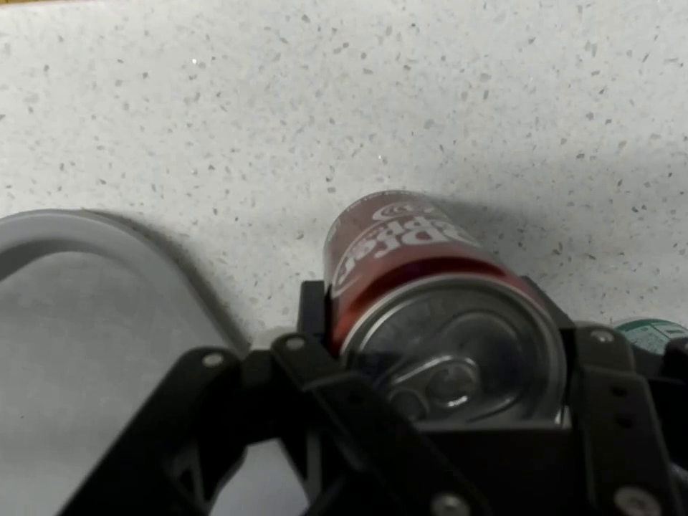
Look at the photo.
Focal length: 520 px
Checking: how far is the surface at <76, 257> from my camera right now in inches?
8.5 inches
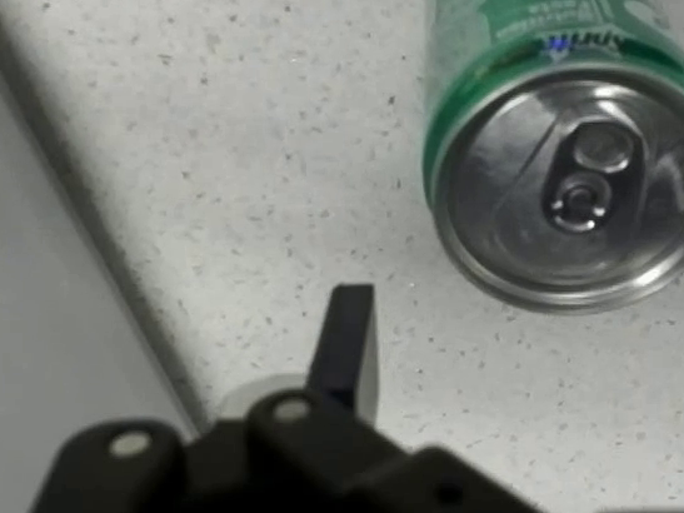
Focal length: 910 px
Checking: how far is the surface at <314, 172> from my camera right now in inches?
11.1 inches
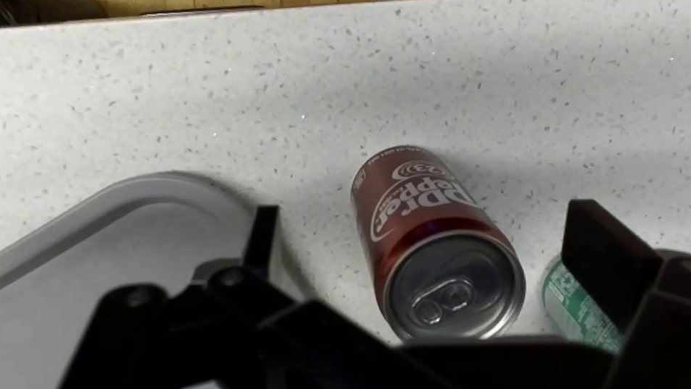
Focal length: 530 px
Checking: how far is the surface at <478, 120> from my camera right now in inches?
11.3 inches
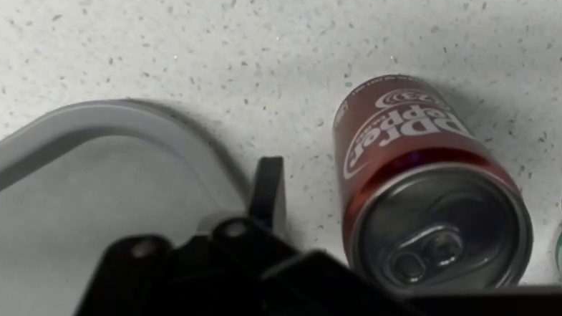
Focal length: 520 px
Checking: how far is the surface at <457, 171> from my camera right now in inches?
5.8 inches
